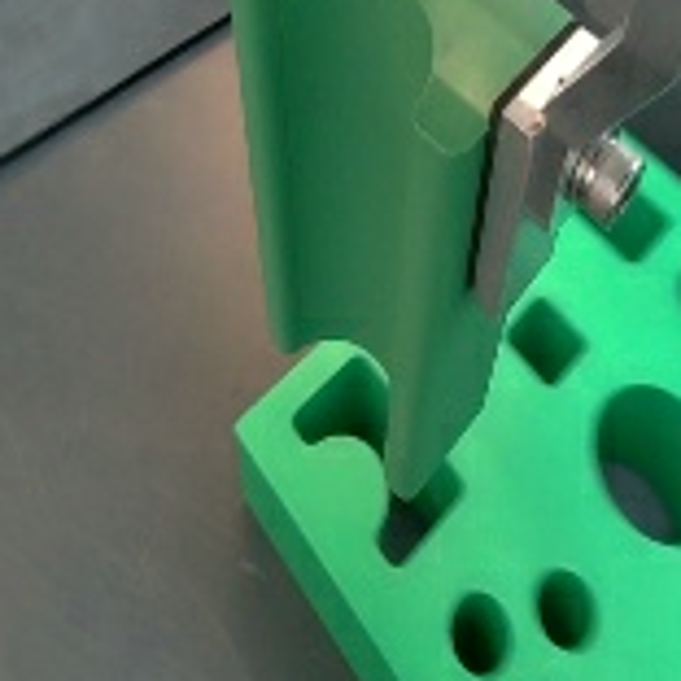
depth from camera for the point at <216, 37>
That's 17.5 inches.
Could you estimate how far the point at <159, 534> is from the camera?
It's about 11.9 inches away.
What's the range from the camera to the point at <63, 421>?
12.8 inches, roughly.
What's the depth to the point at <224, 447>?
I'd say 12.6 inches.
Looking at this photo, what's the depth of the point at <45, 368>?
13.2 inches from the camera.
In this picture, how far from the camera is the point at <482, 630>?
Roughly 10.2 inches.
Kindly provide the distance between the point at <45, 368> and the point at <159, 534>.
About 3.5 inches, straight-line.
